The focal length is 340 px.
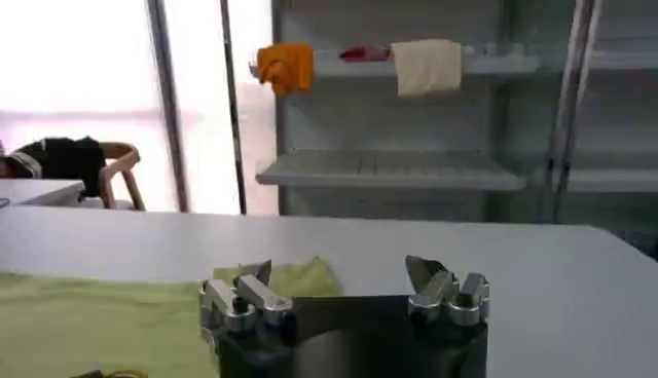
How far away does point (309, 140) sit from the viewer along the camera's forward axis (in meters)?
1.530

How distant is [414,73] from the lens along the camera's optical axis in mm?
1042

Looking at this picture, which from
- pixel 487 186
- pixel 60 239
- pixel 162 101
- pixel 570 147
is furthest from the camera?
pixel 162 101

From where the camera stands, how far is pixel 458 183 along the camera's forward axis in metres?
1.119

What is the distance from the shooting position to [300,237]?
1.833 feet

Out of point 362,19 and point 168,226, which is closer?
point 168,226

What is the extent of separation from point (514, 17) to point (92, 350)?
156.1 centimetres

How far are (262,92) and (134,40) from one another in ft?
2.517

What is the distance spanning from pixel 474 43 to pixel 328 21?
600mm

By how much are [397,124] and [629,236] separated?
1075 mm

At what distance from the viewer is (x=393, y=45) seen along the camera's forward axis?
1.043m

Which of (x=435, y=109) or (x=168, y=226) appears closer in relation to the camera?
(x=168, y=226)

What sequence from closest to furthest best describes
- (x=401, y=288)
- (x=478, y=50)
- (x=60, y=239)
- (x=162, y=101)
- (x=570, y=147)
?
(x=401, y=288) < (x=60, y=239) < (x=570, y=147) < (x=478, y=50) < (x=162, y=101)

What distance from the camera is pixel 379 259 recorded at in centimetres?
48.5

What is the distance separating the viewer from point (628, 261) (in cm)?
46.9

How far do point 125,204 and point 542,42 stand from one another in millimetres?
1875

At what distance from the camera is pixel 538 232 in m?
0.562

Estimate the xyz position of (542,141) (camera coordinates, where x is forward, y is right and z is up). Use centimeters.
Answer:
(102.2, 63.3, 16.4)

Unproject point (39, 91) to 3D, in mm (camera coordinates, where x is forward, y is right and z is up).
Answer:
(1964, -1711, 604)

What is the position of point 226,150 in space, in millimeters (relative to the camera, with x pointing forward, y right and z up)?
(1865, -583, 247)

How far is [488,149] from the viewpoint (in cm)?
142.2

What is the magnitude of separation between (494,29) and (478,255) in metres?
1.194

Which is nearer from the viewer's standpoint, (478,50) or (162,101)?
(478,50)
